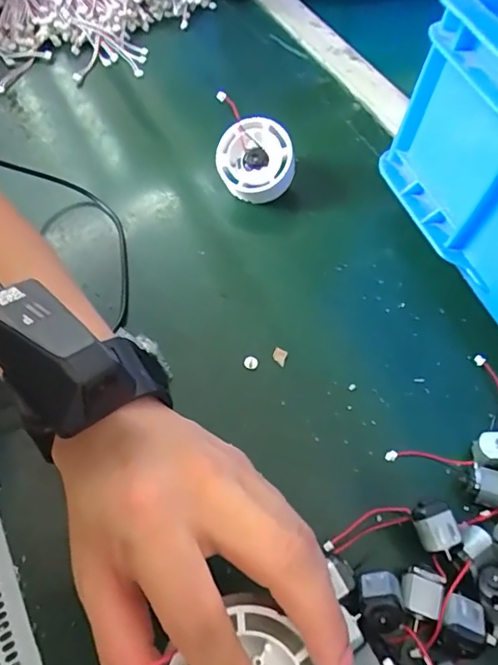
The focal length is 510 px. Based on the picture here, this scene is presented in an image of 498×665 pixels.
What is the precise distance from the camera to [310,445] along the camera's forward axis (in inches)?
11.33

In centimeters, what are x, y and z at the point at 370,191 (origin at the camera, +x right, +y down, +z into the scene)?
(8.9, -10.4, 37.4)

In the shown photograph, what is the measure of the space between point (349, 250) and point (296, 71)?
217mm

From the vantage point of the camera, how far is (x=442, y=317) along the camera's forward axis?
0.334 m

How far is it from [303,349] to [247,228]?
0.108 m

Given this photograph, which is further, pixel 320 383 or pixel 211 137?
pixel 211 137

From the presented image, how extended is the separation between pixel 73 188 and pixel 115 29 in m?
0.202

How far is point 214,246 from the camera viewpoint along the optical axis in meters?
0.365

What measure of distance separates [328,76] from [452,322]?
0.887ft

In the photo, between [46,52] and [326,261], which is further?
[46,52]

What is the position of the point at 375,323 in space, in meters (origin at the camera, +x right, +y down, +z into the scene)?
(0.082, -0.006, 0.329)

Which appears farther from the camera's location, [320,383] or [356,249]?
[356,249]

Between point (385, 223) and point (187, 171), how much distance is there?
0.161 m

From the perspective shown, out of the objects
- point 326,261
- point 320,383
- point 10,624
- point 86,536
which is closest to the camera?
point 86,536

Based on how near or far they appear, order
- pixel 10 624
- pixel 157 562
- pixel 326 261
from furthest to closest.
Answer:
1. pixel 326 261
2. pixel 10 624
3. pixel 157 562

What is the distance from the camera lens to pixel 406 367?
1.030ft

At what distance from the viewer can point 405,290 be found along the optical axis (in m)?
0.346

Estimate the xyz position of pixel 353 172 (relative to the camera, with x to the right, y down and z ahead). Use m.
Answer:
(0.083, -0.126, 0.400)

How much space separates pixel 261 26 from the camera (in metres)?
0.509

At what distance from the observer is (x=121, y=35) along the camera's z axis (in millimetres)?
473

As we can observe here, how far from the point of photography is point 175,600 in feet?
0.484

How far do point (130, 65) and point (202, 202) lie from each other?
17.7 cm

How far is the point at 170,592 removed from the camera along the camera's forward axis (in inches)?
5.82
